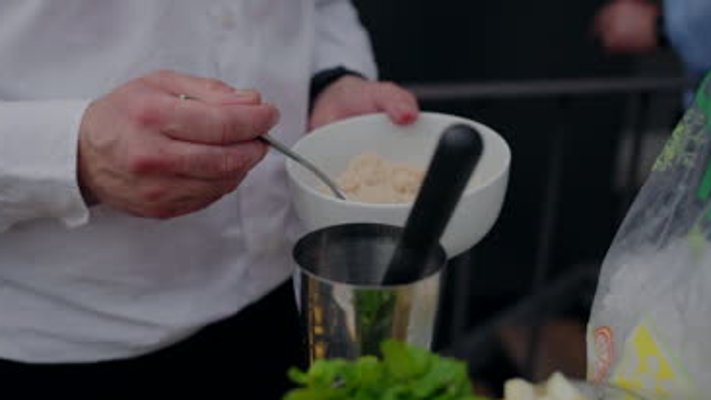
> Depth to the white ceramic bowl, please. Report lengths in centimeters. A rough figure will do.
99 centimeters
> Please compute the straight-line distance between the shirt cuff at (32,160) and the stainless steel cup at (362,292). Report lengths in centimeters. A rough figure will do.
28 centimeters
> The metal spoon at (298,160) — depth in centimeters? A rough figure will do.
89 centimeters
